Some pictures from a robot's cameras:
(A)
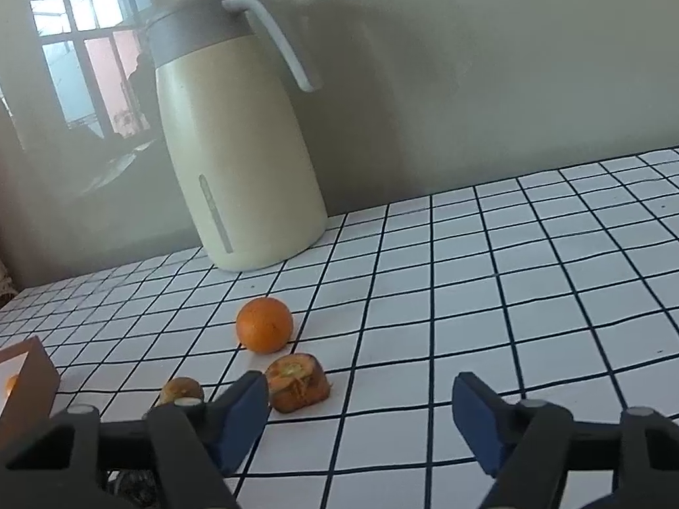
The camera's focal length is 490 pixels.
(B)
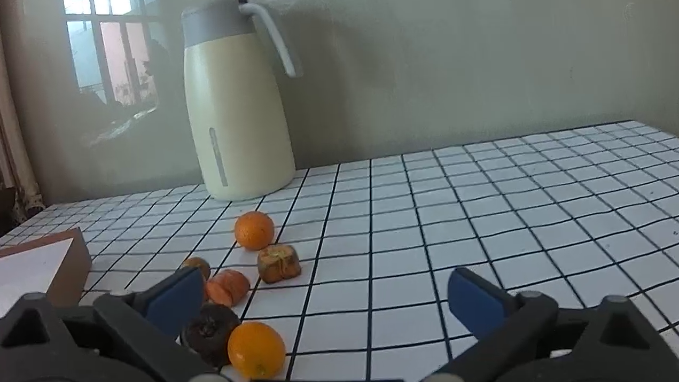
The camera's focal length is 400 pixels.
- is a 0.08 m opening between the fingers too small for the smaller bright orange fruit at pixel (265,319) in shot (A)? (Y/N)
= N
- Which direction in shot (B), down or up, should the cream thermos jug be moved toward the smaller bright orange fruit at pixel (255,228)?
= down
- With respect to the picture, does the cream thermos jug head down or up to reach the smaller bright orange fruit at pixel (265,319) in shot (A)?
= down
